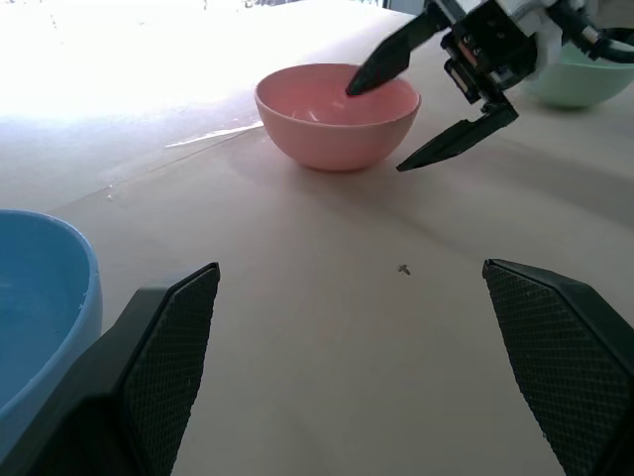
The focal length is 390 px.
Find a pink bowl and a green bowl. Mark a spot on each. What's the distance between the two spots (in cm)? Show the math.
Pink bowl: pixel (302, 124), depth: about 27.2 cm
Green bowl: pixel (565, 91), depth: about 40.7 cm
Offset in the image plane: about 28.2 cm
Depth offset = 40.7 - 27.2 = 13.5 cm
Distance = sqrt(offset in the image plane^2 + depth offset^2) = sqrt(28.2^2 + 13.5^2) = 31.3 cm
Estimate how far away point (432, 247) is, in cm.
24.8
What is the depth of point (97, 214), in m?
0.271
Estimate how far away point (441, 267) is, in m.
0.234
